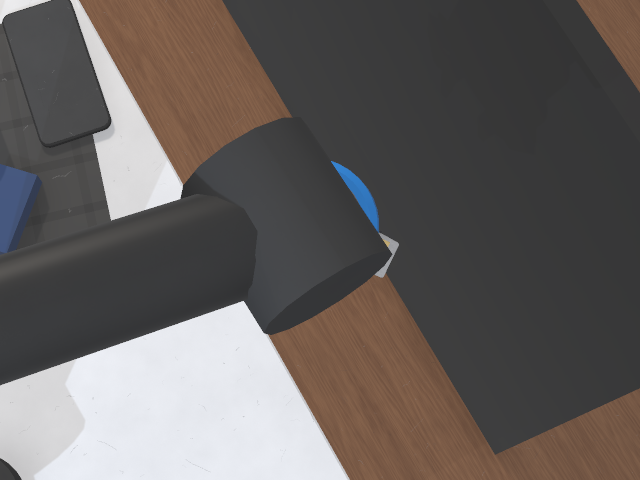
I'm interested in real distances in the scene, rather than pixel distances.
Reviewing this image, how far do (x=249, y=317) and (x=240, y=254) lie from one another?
0.553 m

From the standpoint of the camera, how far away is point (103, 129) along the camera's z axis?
110.8 cm

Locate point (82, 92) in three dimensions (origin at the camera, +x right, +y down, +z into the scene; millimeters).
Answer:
(-237, -147, 1114)

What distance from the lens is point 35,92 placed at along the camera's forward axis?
1.113m

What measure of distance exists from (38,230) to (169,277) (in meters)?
0.614

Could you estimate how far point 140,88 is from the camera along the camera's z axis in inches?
72.49

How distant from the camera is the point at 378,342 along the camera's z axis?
173.7 centimetres

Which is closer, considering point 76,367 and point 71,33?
point 76,367

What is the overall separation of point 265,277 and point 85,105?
64.4 cm

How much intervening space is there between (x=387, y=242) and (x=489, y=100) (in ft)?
0.884

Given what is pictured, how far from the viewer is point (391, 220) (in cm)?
153.8

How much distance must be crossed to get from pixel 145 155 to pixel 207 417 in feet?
0.874

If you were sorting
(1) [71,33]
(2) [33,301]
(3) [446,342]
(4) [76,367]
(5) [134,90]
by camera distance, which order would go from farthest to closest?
(5) [134,90], (3) [446,342], (1) [71,33], (4) [76,367], (2) [33,301]

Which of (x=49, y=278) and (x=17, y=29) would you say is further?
(x=17, y=29)

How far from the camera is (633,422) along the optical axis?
1.710m

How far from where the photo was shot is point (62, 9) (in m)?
1.137

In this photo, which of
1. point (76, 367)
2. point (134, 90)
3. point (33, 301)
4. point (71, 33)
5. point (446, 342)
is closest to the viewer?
point (33, 301)

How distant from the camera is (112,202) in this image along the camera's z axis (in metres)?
1.094

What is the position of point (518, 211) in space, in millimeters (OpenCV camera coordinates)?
(183, -26, 1028)

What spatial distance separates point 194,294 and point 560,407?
2.625 feet

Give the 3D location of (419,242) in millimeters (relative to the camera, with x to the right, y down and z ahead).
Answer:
(129, 3, 1451)

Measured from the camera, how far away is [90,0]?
6.173ft
